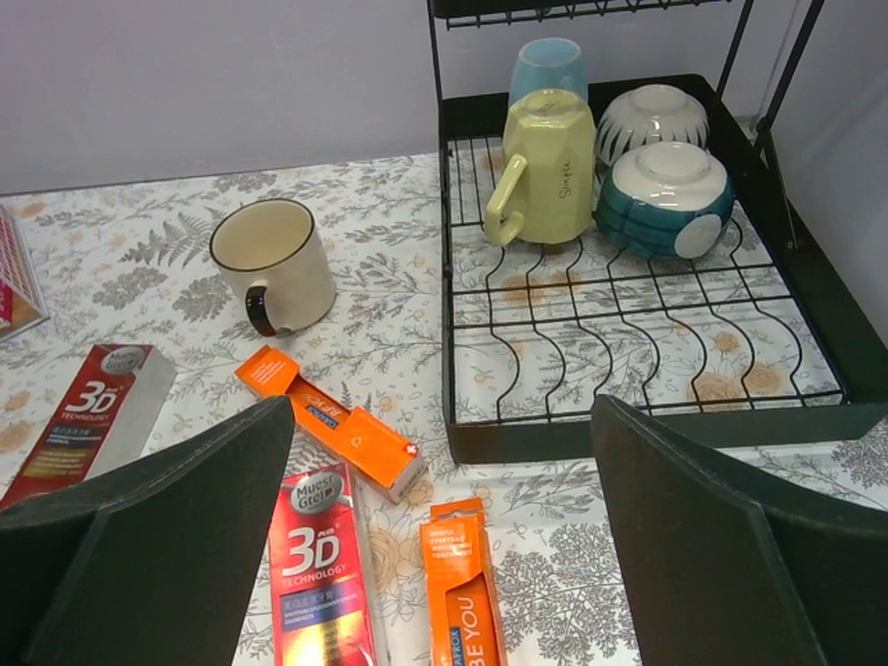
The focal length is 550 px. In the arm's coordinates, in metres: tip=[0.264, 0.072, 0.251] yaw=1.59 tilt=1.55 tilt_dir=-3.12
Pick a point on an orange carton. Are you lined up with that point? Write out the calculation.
Orange carton: pixel (464, 609)
Spot straight below the gripper: (484, 608)
Offset right in the picture: about -0.011 m
Offset up in the picture: about -0.002 m
Picture right, in the arm's axes = (cos(yaw), sin(yaw)) = (cos(1.59), sin(1.59)) = (-0.019, 1.000)
Picture up, in the arm's axes = (-sin(yaw), cos(yaw)) = (-1.000, -0.019)
Move = offset right * picture right + offset up * picture up = -0.011 * (-0.019, 1.000) + (-0.002) * (-1.000, -0.019) = (0.002, -0.011) m
Target = tip + move = (0.264, 0.072) + (0.002, -0.011) = (0.266, 0.061) m
Length of the move = sqrt(0.002^2 + (-0.011)^2) = 0.011 m
Lined up (within 0.02 m)? 0.011 < 0.02, so yes
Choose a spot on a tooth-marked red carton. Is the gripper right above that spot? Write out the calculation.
Tooth-marked red carton: pixel (325, 616)
Spot straight below the gripper: (484, 608)
Offset right in the picture: about -0.089 m
Offset up in the picture: about -0.008 m
Picture right, in the arm's axes = (cos(yaw), sin(yaw)) = (cos(1.59), sin(1.59)) = (-0.019, 1.000)
Picture up, in the arm's axes = (-sin(yaw), cos(yaw)) = (-1.000, -0.019)
Move = offset right * picture right + offset up * picture up = -0.089 * (-0.019, 1.000) + (-0.008) * (-1.000, -0.019) = (0.010, -0.089) m
Target = tip + move = (0.264, 0.072) + (0.010, -0.089) = (0.274, -0.017) m
Length of the move = sqrt(0.010^2 + (-0.089)^2) = 0.090 m
Lined up (within 0.02 m)? 0.090 >= 0.02, so no
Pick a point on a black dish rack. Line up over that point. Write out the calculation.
Black dish rack: pixel (834, 410)
Spot straight below the gripper: (484, 608)
Offset right in the picture: about 0.219 m
Offset up in the picture: about 0.095 m
Picture right, in the arm's axes = (cos(yaw), sin(yaw)) = (cos(1.59), sin(1.59)) = (-0.019, 1.000)
Picture up, in the arm's axes = (-sin(yaw), cos(yaw)) = (-1.000, -0.019)
Move = offset right * picture right + offset up * picture up = 0.219 * (-0.019, 1.000) + 0.095 * (-1.000, -0.019) = (-0.099, 0.217) m
Target = tip + move = (0.264, 0.072) + (-0.099, 0.217) = (0.165, 0.289) m
Length of the move = sqrt((-0.099)^2 + 0.217^2) = 0.239 m
Lined up before the move (within 0.02 m)? 0.239 >= 0.02, so no
